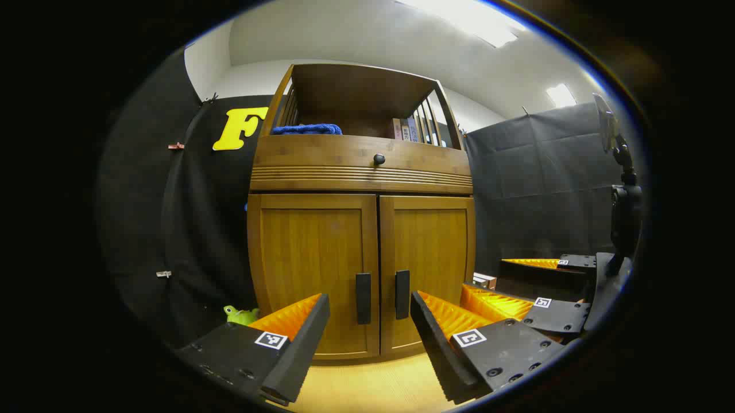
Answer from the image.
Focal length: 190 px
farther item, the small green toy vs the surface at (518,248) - the surface at (518,248)
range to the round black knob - 39.0 centimetres
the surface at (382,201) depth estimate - 39.0 centimetres
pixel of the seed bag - can't see any seed bag
